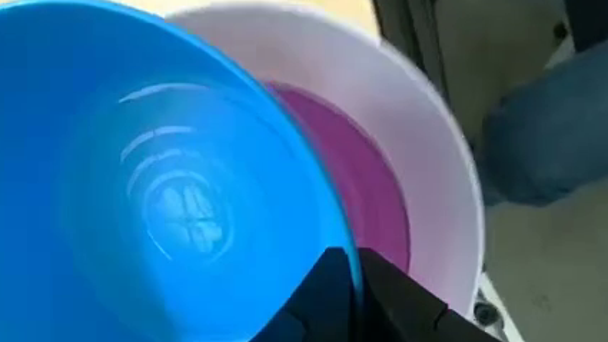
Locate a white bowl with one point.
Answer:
(449, 175)

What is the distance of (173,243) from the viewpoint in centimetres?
14.6

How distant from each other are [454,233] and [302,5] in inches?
4.90

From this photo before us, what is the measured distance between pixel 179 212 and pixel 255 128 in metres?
0.04

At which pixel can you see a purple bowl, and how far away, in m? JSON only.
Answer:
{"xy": [364, 186], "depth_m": 0.193}

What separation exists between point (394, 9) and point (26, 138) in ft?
0.55

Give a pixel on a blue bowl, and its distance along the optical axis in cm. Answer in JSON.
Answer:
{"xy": [116, 205], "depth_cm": 14.6}

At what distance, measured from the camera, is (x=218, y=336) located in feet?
0.48

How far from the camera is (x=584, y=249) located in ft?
3.53

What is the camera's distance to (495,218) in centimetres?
105.5

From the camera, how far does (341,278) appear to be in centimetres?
8.5

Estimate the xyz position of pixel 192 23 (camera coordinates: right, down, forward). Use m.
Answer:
(-0.040, -0.053, 0.168)

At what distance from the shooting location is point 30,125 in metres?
0.13

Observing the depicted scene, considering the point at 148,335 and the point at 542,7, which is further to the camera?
the point at 542,7

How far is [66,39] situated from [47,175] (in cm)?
4.9

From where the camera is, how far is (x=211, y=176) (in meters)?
0.14

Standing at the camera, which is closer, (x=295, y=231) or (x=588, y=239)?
(x=295, y=231)

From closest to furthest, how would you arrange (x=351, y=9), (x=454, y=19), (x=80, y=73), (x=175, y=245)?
(x=80, y=73)
(x=175, y=245)
(x=351, y=9)
(x=454, y=19)

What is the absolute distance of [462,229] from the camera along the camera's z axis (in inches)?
7.01

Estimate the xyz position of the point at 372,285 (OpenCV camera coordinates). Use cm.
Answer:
(1.2, 2.1, 8.2)
